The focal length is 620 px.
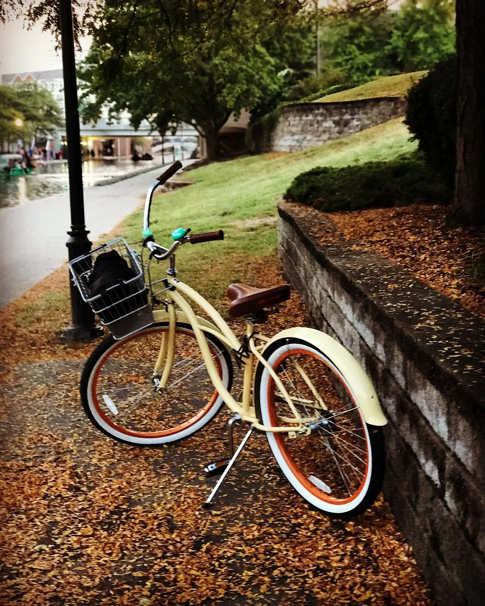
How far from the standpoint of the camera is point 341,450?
301cm

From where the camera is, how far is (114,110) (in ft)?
17.1

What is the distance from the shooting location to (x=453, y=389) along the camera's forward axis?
186cm

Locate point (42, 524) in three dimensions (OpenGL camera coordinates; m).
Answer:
(-0.85, -0.94, -2.64)

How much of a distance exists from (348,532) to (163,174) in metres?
1.80

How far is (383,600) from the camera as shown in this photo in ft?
6.94

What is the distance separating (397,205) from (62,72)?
9.06ft

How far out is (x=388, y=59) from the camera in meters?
4.70

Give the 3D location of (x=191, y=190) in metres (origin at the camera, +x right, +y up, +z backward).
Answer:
(-0.49, 1.09, -6.04)

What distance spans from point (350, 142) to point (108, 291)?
3393 millimetres

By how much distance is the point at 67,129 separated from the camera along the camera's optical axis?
457 centimetres

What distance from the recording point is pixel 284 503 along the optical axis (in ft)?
8.89

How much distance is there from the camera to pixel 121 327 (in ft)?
9.62

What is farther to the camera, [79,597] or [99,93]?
[99,93]

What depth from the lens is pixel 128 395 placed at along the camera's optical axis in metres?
3.52

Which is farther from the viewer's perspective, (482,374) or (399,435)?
(399,435)

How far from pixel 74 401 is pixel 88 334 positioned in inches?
42.2

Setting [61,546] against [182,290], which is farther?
[182,290]

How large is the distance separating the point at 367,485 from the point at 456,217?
2.38m

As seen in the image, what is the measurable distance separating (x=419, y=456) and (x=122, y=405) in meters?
1.81

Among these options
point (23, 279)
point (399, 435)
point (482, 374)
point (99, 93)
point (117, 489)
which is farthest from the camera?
point (23, 279)

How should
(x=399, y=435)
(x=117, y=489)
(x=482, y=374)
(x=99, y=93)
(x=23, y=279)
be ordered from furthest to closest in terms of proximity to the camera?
(x=23, y=279)
(x=99, y=93)
(x=117, y=489)
(x=399, y=435)
(x=482, y=374)

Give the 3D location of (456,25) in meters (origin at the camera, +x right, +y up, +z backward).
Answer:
(1.35, 1.75, -3.94)
